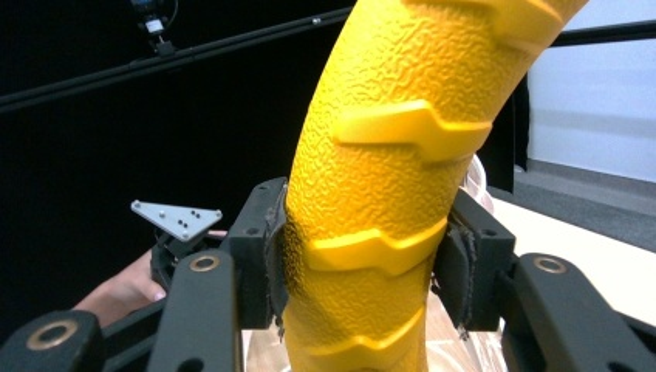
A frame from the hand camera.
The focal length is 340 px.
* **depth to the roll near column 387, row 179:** 7.2 cm
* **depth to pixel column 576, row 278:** 6.6 cm
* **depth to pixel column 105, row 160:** 107.7 cm
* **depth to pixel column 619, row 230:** 146.5 cm
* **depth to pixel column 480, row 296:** 7.9 cm
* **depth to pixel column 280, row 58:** 121.4 cm
